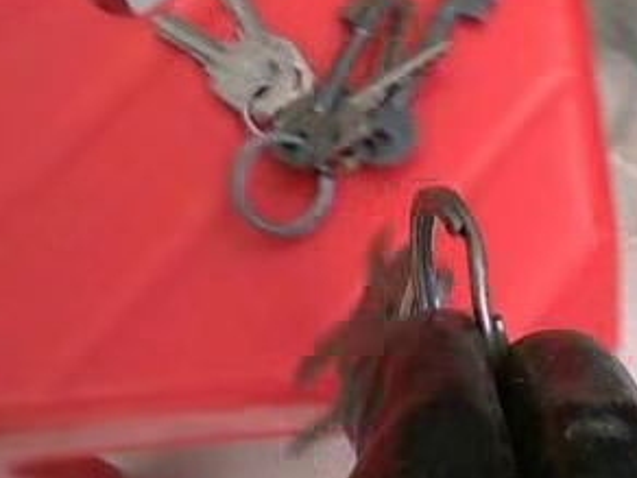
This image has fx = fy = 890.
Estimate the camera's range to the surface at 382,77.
23.9 centimeters

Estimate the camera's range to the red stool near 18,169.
25.6 centimeters

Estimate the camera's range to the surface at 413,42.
24.7 centimeters

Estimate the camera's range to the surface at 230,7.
25.8 centimeters

